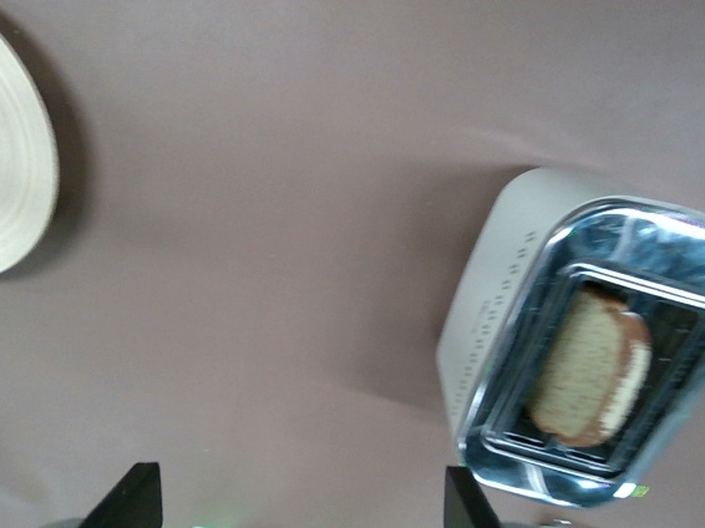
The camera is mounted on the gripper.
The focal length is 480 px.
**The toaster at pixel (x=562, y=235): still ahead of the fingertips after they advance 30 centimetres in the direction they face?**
No

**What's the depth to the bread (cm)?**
Approximately 32.2 centimetres

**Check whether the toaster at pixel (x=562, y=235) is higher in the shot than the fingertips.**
Yes

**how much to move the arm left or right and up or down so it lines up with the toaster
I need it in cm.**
16.0 centimetres to the right; 8.4 centimetres up

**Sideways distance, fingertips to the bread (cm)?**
18.4 centimetres to the right

